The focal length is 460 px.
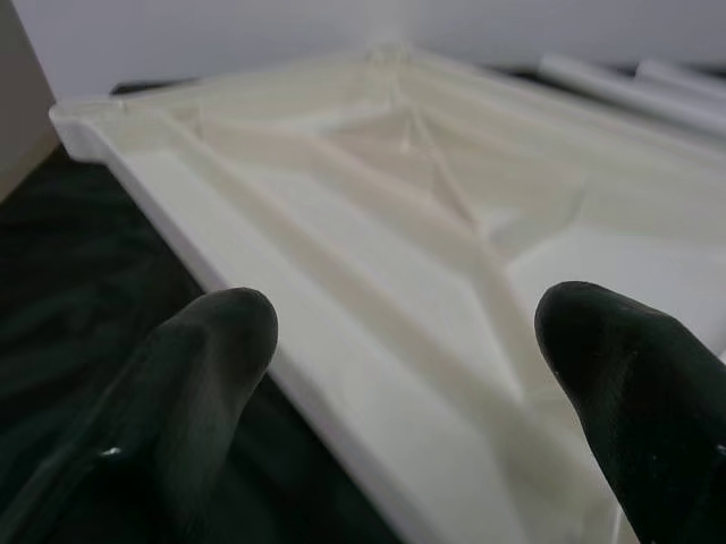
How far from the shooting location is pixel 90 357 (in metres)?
0.211

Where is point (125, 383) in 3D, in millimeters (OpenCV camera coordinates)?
(-32, 15, 61)

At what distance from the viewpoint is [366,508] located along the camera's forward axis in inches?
5.60

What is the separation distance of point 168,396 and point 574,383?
0.071 meters

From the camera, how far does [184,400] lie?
6.3 centimetres

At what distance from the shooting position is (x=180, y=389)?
0.062 m

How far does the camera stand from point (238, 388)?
83mm

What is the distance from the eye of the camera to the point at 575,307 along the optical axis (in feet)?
0.291

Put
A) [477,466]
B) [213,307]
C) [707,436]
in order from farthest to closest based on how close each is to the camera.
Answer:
[477,466] → [213,307] → [707,436]

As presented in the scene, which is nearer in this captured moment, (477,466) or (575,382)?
(575,382)

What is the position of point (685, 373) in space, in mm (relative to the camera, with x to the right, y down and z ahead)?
(44, 14, 63)

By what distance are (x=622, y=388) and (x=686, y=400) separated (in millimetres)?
12

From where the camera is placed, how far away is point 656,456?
0.064 meters

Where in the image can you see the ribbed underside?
[397, 228]

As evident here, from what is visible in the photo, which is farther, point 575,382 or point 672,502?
point 575,382

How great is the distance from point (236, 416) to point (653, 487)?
0.066 metres

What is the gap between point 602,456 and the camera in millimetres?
77
